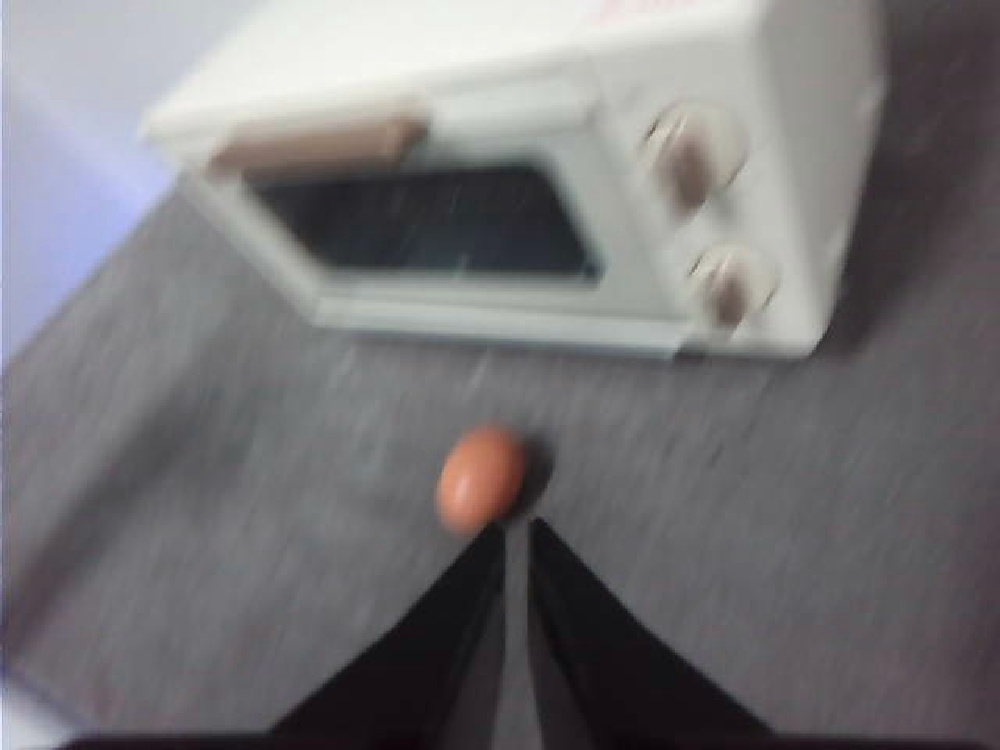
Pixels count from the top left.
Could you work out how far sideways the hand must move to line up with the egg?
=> left 0.7 inches
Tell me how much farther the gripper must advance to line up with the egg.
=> 8.3 inches
